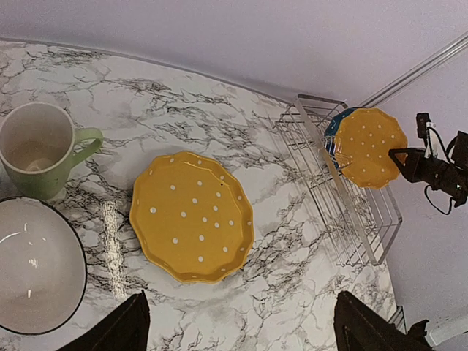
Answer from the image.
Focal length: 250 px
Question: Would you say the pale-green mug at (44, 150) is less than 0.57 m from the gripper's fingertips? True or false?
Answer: true

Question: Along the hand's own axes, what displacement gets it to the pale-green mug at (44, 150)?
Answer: left: 237 mm, then up: 23 mm, then forward: 165 mm

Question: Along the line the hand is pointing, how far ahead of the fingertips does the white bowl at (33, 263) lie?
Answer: 78 mm

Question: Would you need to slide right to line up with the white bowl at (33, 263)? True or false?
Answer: false

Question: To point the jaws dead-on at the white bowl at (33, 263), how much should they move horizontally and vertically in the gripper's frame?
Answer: left: 228 mm, then down: 78 mm

